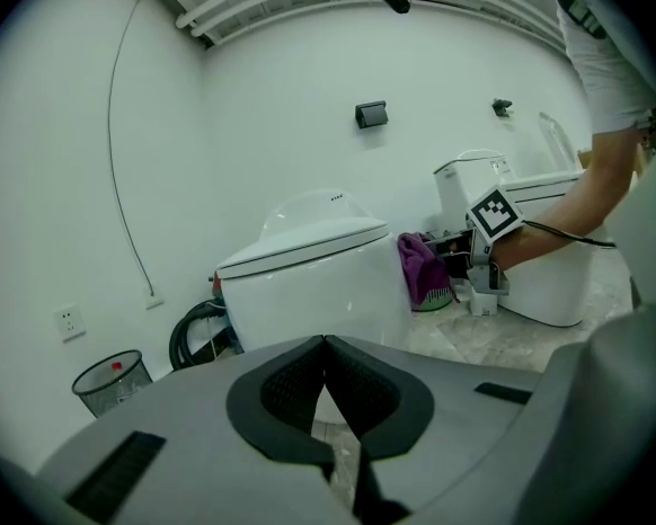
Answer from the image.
**Question:** is the surface at (192, 123) behind the surface at (366, 229) depth-wise
**Answer:** Yes

**Question:** What distance separates the surface at (386, 160) from the surface at (180, 186) in mm? Just the number.
**Answer:** 1180

**Question:** Tell me which of the surface at (444, 242) and the surface at (386, 160) sits nearer to the lens.
**Answer:** surface at (444, 242)

**Question:** Tell me the distance between the surface at (192, 123) and the surface at (366, 229). Use mm. Just the number.
**Answer:** 1433

**Question:** how far is it the surface at (444, 242) to the surface at (351, 157)
Use mm. Just the number.
**Answer:** 869

**Question:** What distance is the surface at (351, 157) from the camera at in mm? Just the number.
**Answer:** 896

**Question:** How far is the surface at (180, 186) from me, looking through this camera in mm? Just the number.
**Answer:** 696

